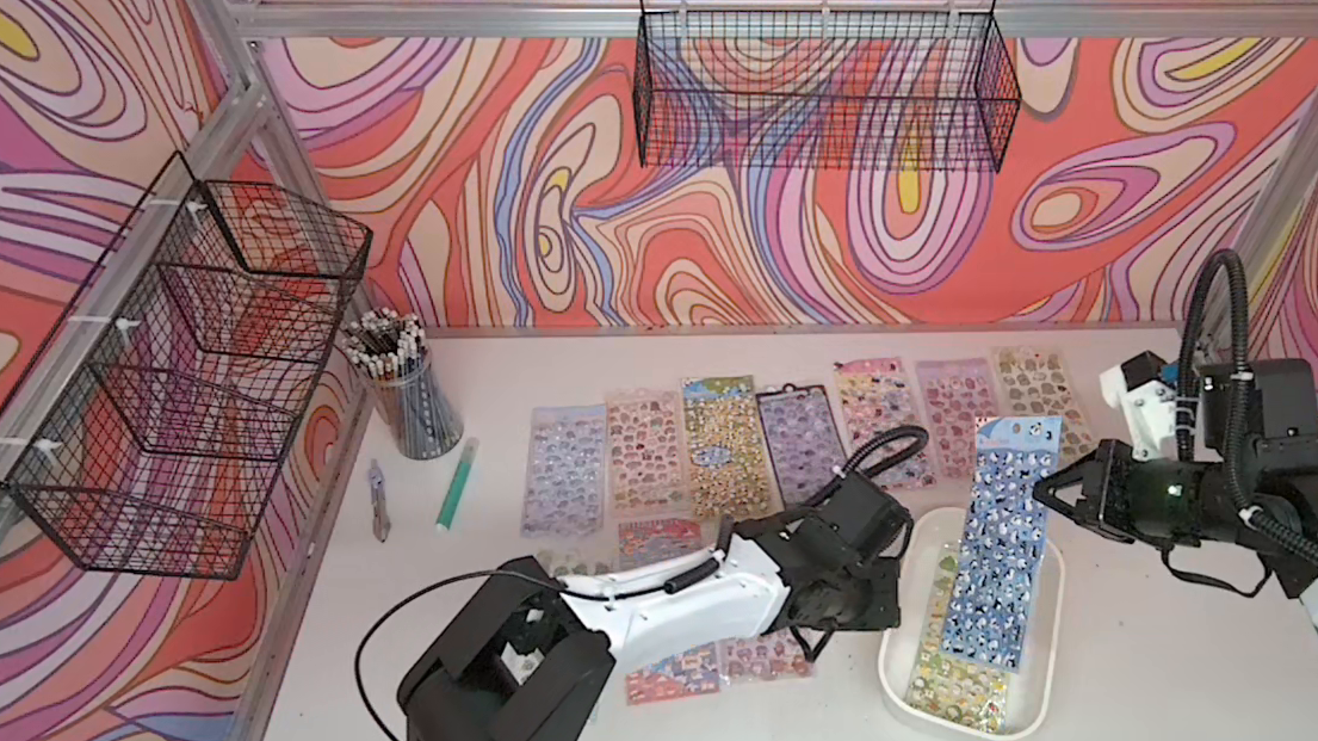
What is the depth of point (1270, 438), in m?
0.555
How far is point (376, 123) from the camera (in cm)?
101.4
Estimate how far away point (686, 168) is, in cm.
107.6
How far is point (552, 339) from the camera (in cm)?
125.6
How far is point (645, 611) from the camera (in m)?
0.534
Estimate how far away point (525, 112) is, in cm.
101.5
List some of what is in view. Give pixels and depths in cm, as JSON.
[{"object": "mesh pen cup with pens", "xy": [390, 351], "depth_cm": 96.1}, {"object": "blue grey pen", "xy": [376, 479], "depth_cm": 105.4}]
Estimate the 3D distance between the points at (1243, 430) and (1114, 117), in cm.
60.5
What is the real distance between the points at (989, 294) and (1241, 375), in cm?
68.7
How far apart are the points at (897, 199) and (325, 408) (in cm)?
79.1
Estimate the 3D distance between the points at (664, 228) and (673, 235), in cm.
1.5
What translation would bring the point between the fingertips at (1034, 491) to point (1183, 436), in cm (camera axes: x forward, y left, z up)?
-8.6, -8.5, 4.9
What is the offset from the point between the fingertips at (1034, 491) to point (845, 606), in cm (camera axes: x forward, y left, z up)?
1.2, 16.1, -10.1
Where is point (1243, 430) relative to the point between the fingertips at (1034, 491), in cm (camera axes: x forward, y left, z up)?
-18.6, -7.4, 5.5
